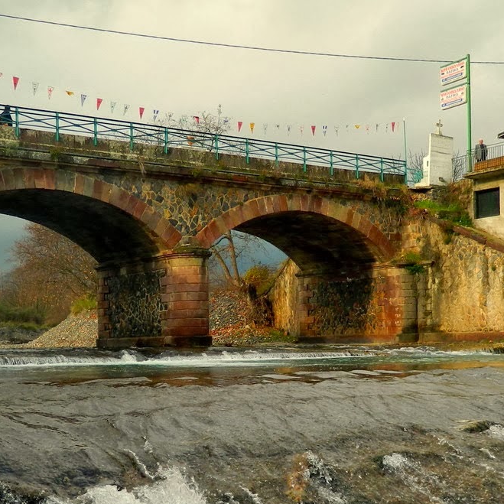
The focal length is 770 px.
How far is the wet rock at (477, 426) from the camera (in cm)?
695.7
